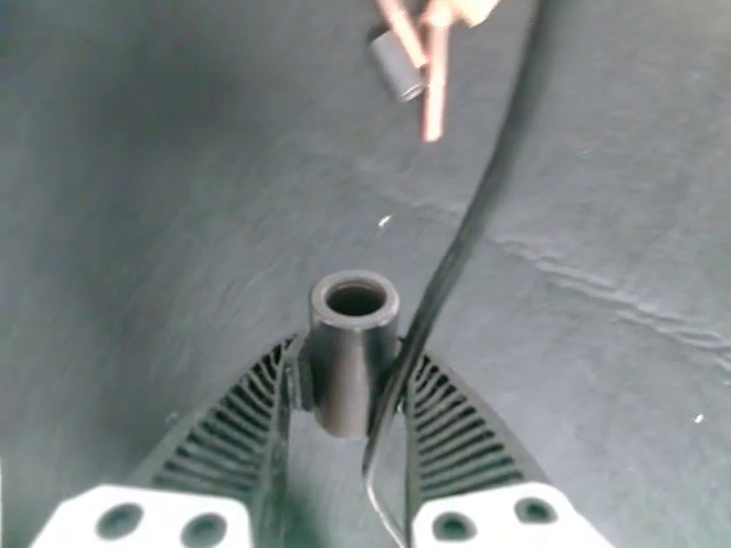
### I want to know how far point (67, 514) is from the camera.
73 millimetres.

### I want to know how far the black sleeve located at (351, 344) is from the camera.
109 millimetres.

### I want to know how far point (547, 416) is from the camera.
287 millimetres.

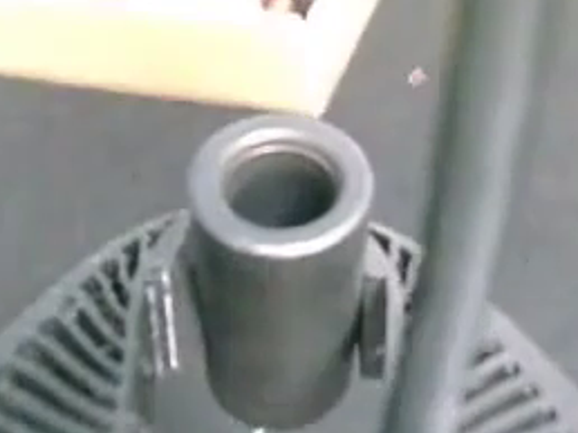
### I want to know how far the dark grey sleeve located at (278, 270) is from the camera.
104 millimetres.

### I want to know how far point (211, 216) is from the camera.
105 millimetres.

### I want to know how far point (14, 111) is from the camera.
415 millimetres.

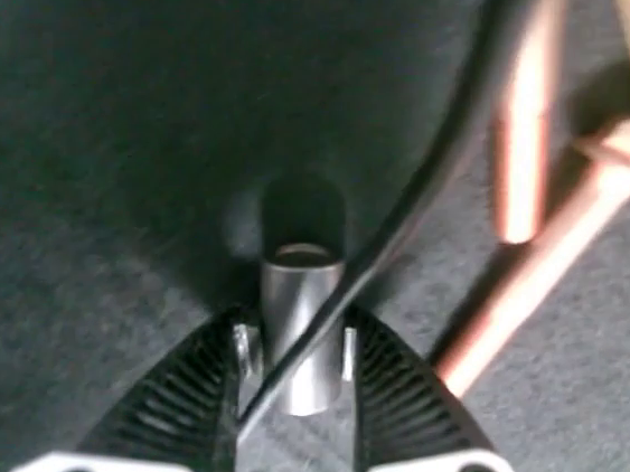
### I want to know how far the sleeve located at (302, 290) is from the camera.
106 millimetres.

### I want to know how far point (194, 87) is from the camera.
99 millimetres.

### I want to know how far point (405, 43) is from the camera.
97 millimetres.

